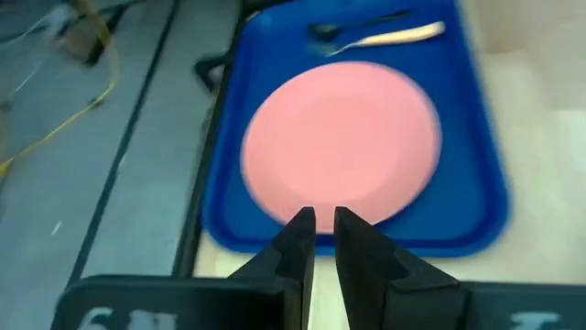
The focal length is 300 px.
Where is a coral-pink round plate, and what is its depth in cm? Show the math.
Location: (342, 140)
Edges: (240, 165), (438, 127)
Size in the image = sqrt((438 - 240)^2 + (165 - 127)^2) = 202 px
True size ≈ 25.8 cm
Distance = focal length * true size / size in the image = 300 * 25.8 / 202 = 38.3 cm
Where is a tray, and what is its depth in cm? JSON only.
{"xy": [450, 223], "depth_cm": 32.5}
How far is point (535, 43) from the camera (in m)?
0.396
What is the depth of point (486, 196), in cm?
32.4
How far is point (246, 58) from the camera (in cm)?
53.8
